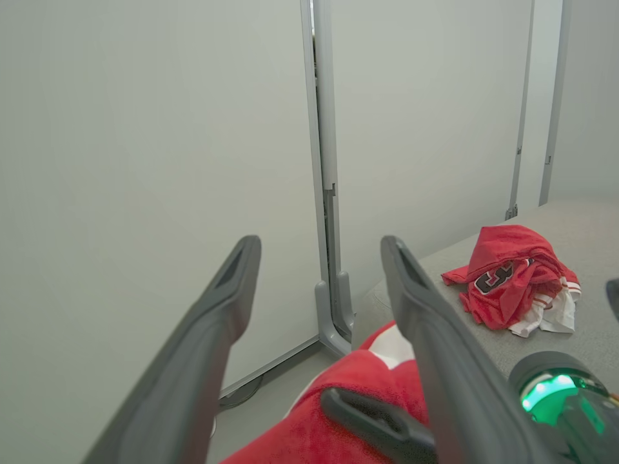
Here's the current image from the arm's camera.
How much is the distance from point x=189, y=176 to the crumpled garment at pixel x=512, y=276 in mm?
around 573 mm
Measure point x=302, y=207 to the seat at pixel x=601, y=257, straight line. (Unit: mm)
around 642 mm
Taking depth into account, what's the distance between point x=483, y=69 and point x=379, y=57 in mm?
around 524 mm
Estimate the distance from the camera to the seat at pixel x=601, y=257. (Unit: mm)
around 578 mm
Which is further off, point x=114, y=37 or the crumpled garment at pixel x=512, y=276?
point x=114, y=37
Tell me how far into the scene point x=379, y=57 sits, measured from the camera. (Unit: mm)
around 795 mm
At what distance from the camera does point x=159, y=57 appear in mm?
around 538 mm
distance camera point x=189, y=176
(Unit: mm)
around 615 mm
